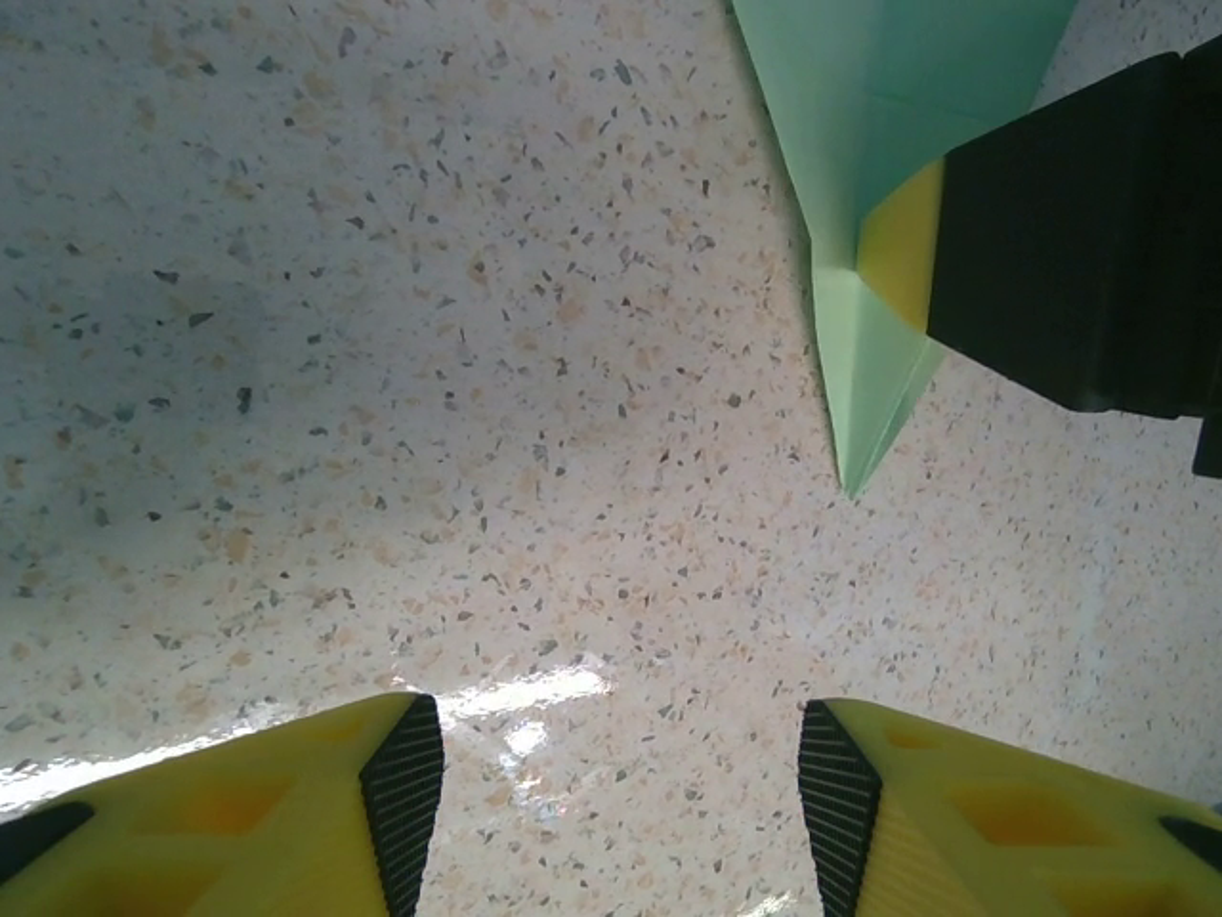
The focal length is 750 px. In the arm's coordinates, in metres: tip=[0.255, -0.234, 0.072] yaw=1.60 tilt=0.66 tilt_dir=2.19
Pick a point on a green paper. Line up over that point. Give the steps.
Green paper: pixel (875, 86)
Going straight down, the gripper lands at: (450, 598)
Offset right in the image: about 0.112 m
Offset up in the image: about 0.116 m
Image right, in the arm's axes = (cos(yaw), sin(yaw)) = (cos(1.60), sin(1.60)) = (-0.029, 1.000)
Image up, in the arm's axes = (-sin(yaw), cos(yaw)) = (-1.000, -0.029)
Move = offset right * image right + offset up * image up = 0.112 * (-0.029, 1.000) + 0.116 * (-1.000, -0.029) = (-0.119, 0.109) m
New position = tip + move = (0.255, -0.234) + (-0.119, 0.109) = (0.136, -0.125) m
Length of the move = sqrt((-0.119)^2 + 0.109^2) = 0.161 m
Lined up before moving (within 0.02 m)? 0.161 >= 0.02, so no
